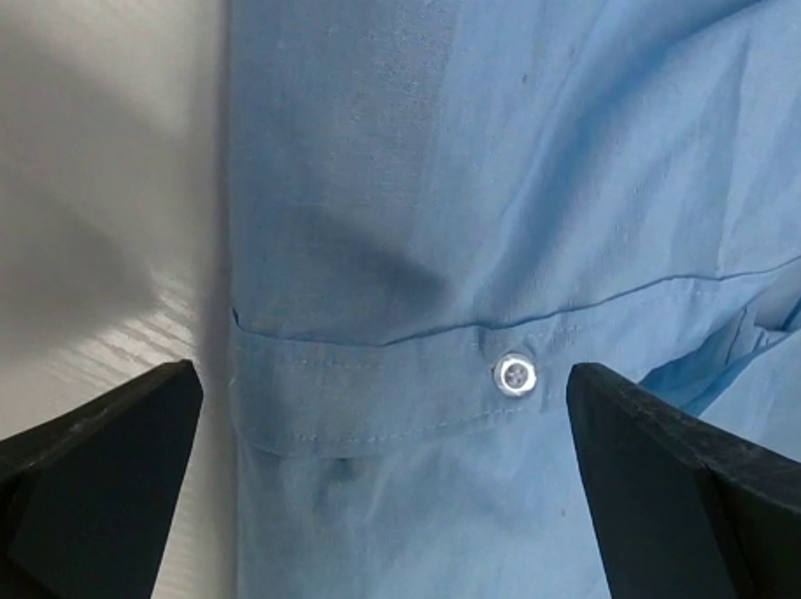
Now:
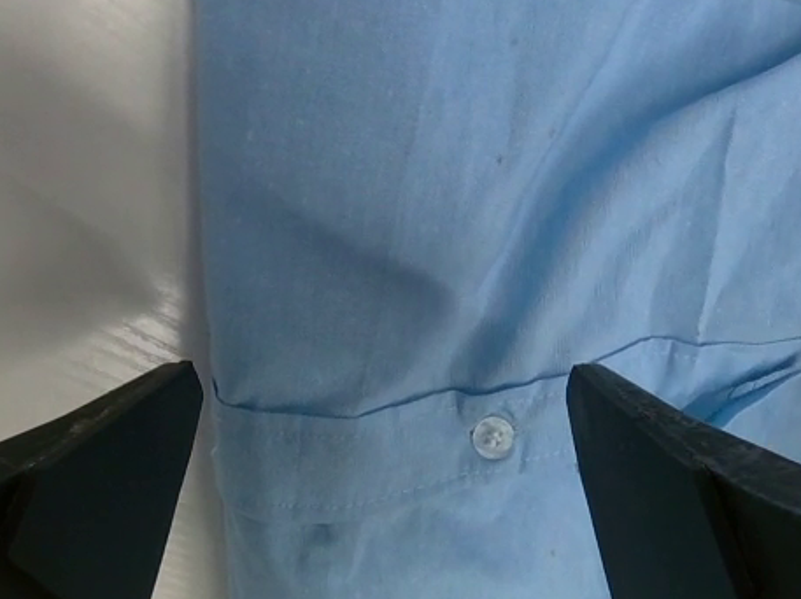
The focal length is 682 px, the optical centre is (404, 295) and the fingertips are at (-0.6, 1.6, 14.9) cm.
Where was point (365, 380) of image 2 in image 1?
[391, 308]
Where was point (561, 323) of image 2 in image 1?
[582, 256]
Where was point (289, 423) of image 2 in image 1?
[313, 351]
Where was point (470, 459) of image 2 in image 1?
[492, 397]
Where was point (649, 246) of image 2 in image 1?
[668, 179]
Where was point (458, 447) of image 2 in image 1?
[480, 385]
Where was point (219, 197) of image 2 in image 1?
[254, 110]
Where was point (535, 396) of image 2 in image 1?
[555, 330]
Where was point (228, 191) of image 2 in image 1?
[258, 104]
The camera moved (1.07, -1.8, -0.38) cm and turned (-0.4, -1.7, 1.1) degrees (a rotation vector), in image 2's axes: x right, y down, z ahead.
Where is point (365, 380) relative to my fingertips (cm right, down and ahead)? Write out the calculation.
Same point in image 1: (391, 308)
Lens distortion: small
Corrected for the turn = (391, 308) rotated by (0.4, 1.7, -1.1) degrees = (411, 303)
Shift in y = 303 − 380 = -77 px
Pixels from centre = 303 − 295 = 8 px
Depth = (focal length × move down − pixels from centre × move ahead) ÷ shift = (682 × (-1.8) − 8 × (-0.38)) ÷ (-77) = (-1227.6 − (-3.04)) ÷ (-77) = -1224.56 ÷ (-77) = 15.9 cm
Right of the camera = (x − centre x) × depth ÷ focal length = (365 − 404) × 15.9 ÷ 682 = -0.9 cm
Down from the camera = (y − centre y) × depth ÷ focal length = (380 − 295) × 15.9 ÷ 682 = 2.0 cm
Offset = (right, down, depth) − fingertips = (-0.9, 2.0, 15.9) − (-0.6, 1.6, 14.9) = (-0.3, 0.4, 1.0) cm
Between the fingers? maybe
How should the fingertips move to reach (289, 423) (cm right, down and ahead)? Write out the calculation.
Same point in image 1: (313, 351)
Lens distortion: small
Corrected for the turn = (313, 351) rotated by (0.4, 1.7, -1.1) degrees = (335, 348)
Shift in y = 348 − 423 = -75 px
Pixels from centre = 348 − 295 = 53 px
Depth = (focal length × move down − pixels from centre × move ahead) ÷ shift = (682 × (-1.8) − 53 × (-0.38)) ÷ (-75) = (-1227.6 − (-20.14)) ÷ (-75) = -1207.46 ÷ (-75) = 16.1 cm
Right of the camera = (x − centre x) × depth ÷ focal length = (289 − 404) × 16.1 ÷ 682 = -2.7 cm
Down from the camera = (y − centre y) × depth ÷ focal length = (423 − 295) × 16.1 ÷ 682 = 3.0 cm
Offset = (right, down, depth) − fingertips = (-2.7, 3.0, 16.1) − (-0.6, 1.6, 14.9) = (-2.1, 1.4, 1.2) cm
Between the fingers? maybe
